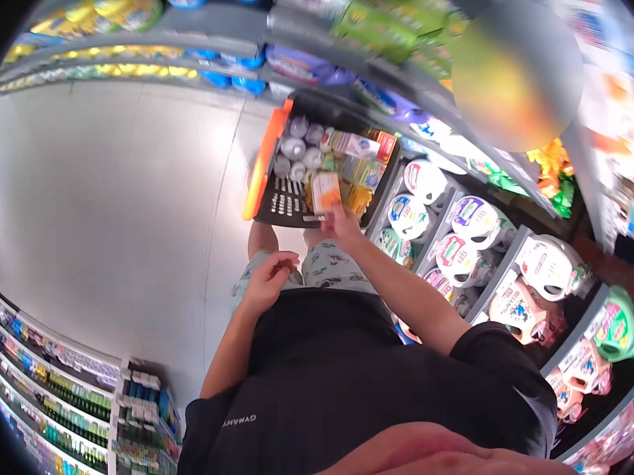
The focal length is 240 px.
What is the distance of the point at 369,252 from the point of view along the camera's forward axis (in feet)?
1.69

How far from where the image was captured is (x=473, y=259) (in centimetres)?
85.7

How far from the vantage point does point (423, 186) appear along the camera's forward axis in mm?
1140

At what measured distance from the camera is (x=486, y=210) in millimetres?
802

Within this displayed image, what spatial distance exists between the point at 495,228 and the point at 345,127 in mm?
714

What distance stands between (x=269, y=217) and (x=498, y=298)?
2.738 ft

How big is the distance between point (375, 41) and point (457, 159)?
0.80m

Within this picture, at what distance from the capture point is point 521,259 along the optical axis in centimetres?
61.0

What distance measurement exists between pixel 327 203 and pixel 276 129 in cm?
25.0

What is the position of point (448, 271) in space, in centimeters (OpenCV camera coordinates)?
(58.9, 15.8, 97.9)

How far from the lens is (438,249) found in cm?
100.3

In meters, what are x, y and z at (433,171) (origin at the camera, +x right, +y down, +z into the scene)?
(0.567, -0.328, 1.071)

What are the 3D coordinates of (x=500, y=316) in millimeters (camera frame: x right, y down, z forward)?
(652, 290, 658)

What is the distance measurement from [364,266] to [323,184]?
235 mm

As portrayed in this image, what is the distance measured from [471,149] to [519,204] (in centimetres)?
59.8

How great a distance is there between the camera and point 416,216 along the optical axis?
1144 millimetres

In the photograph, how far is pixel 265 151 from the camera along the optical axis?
1.304ft

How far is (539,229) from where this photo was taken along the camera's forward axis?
3.171 feet
